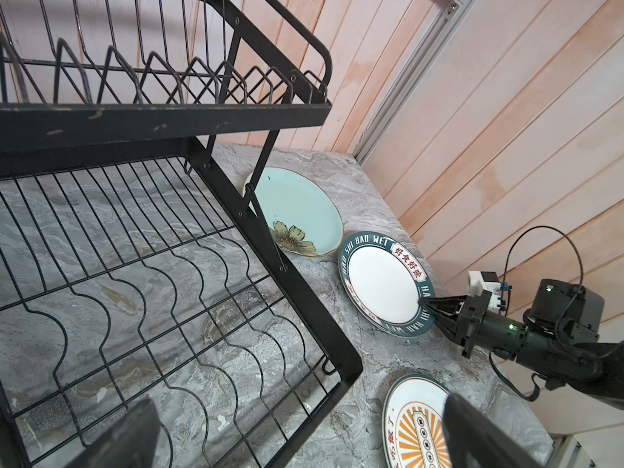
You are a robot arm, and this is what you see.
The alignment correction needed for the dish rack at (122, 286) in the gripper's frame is 20.2 cm to the left and 9.7 cm down.
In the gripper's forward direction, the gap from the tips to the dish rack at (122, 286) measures 22.0 cm.
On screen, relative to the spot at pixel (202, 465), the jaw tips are higher.
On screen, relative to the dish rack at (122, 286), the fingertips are lower.
